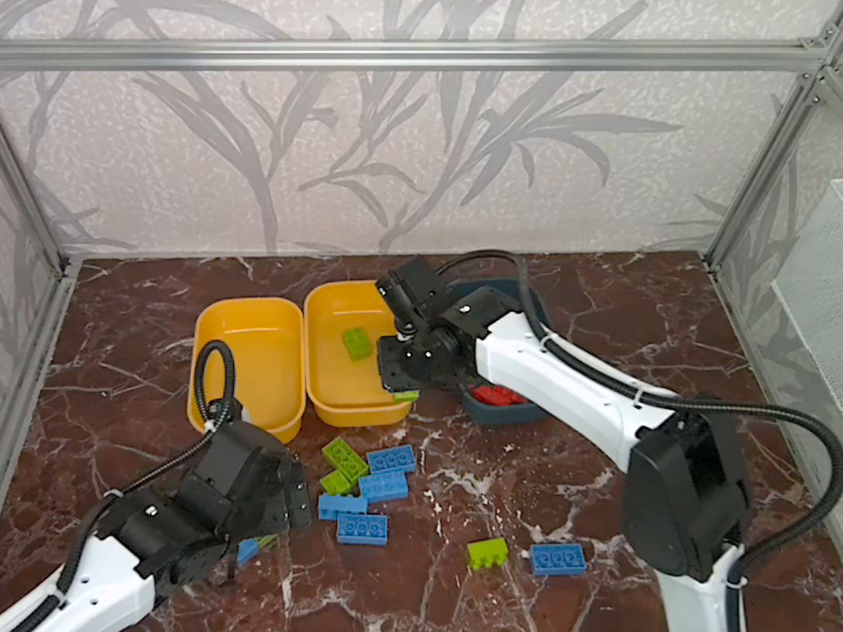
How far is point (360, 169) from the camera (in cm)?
113.6
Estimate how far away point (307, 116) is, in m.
1.065
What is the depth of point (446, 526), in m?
0.921
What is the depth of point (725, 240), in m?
1.217
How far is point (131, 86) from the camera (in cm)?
101.6
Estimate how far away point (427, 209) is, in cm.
120.1
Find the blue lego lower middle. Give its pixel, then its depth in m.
(350, 530), 0.902 m
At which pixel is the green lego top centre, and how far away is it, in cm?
(347, 467), 95.3 cm
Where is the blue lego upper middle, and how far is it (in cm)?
(380, 486), 93.8 cm
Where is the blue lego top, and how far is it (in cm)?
(394, 459), 95.9 cm
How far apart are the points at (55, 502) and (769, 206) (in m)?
1.180
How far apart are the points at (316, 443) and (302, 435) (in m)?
0.028
